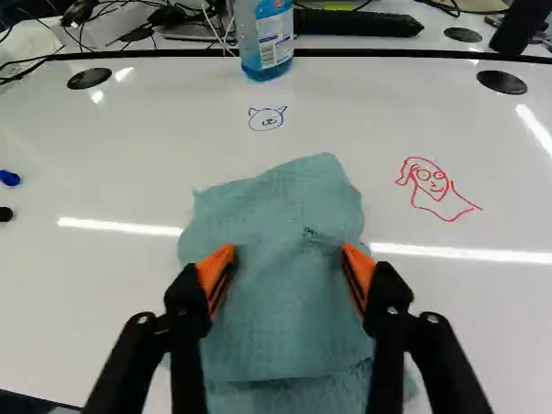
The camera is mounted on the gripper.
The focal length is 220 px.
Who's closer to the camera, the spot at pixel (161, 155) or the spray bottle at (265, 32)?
the spot at pixel (161, 155)
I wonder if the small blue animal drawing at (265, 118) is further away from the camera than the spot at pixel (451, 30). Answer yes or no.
no
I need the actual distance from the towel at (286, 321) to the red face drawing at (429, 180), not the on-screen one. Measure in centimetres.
24.5 centimetres
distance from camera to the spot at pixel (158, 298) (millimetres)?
201 millimetres
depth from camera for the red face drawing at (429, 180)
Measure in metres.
0.266 metres
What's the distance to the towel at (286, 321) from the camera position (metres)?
0.151 metres
